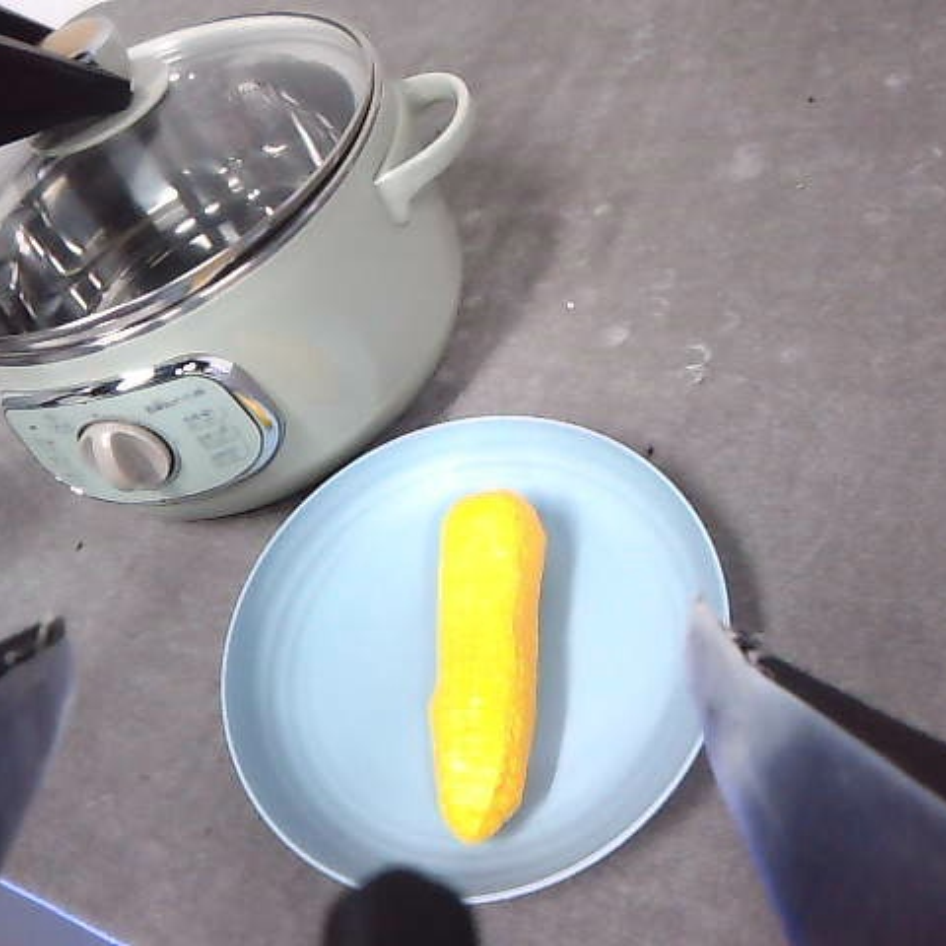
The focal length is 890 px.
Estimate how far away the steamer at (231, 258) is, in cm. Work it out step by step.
Physical size ≈ 23.2 cm
Edges: (5, 409), (471, 99)
Size in the image = √((471 - 5)² + (409 - 99)²) = 560 px
Distance from the camera = focal length × physical size / size in the image = 890 × 23.2 / 560 = 36.9 cm
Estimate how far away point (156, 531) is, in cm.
46.6
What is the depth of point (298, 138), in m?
0.48
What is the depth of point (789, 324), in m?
0.40
